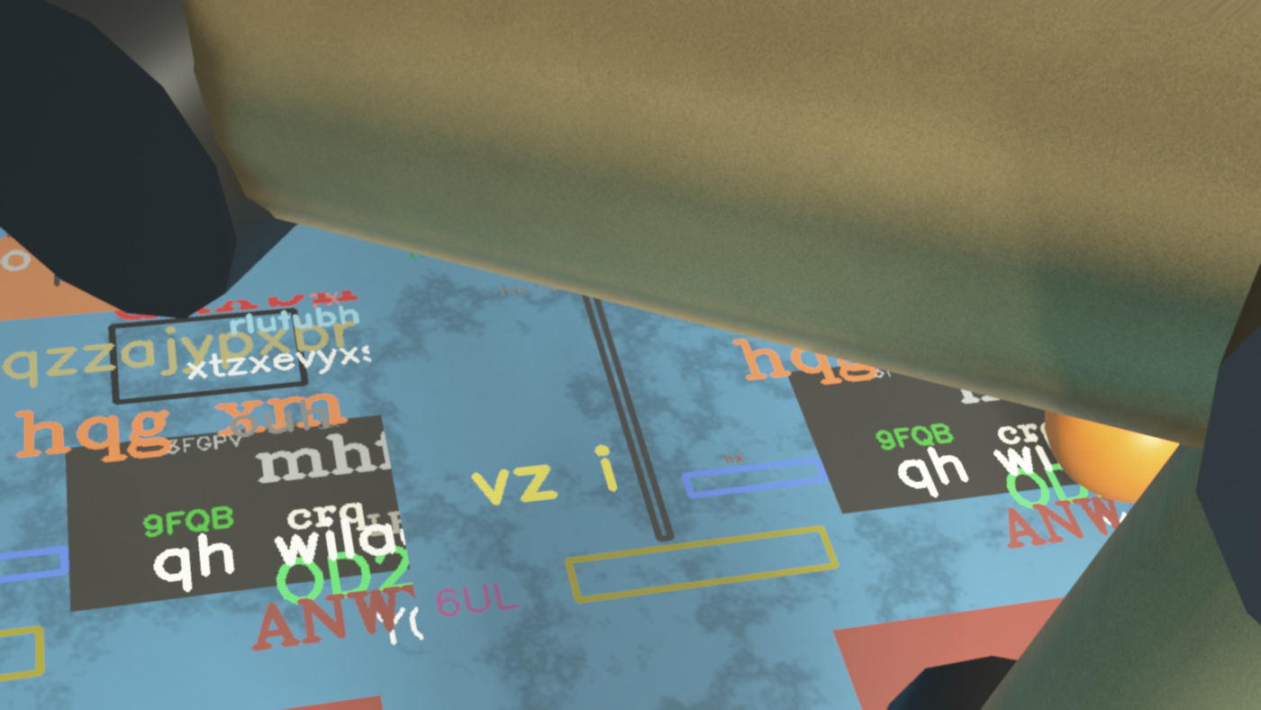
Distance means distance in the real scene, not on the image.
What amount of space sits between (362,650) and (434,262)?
204 millimetres

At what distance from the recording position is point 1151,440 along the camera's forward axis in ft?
2.232

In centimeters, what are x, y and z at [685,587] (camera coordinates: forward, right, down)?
(67.0, 2.1, 8.9)

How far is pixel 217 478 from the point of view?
68.1 centimetres

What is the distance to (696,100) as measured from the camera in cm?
30.9

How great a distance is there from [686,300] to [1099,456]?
0.400 m

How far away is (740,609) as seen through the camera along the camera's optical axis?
26.24 inches

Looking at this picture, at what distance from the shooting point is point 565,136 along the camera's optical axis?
330mm

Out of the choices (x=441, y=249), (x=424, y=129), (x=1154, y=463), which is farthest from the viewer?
(x=1154, y=463)

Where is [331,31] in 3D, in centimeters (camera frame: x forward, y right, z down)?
(38.1, -6.5, -7.0)

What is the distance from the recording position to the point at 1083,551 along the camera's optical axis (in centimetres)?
70.4

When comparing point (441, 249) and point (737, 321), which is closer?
point (737, 321)

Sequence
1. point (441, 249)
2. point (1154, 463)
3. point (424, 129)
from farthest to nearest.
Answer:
point (1154, 463)
point (441, 249)
point (424, 129)

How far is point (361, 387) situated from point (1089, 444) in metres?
0.294

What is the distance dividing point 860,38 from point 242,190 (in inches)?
7.48

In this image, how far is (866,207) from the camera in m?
0.285

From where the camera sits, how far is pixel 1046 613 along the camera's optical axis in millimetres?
681

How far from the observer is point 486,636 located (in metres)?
0.645

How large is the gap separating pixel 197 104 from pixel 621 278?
0.131m

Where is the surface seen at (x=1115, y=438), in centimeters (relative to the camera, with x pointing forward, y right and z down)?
(68.4, 18.9, 3.3)

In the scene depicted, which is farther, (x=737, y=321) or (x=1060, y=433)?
(x=1060, y=433)

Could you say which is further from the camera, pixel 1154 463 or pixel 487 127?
pixel 1154 463

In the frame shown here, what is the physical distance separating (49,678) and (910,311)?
427 mm
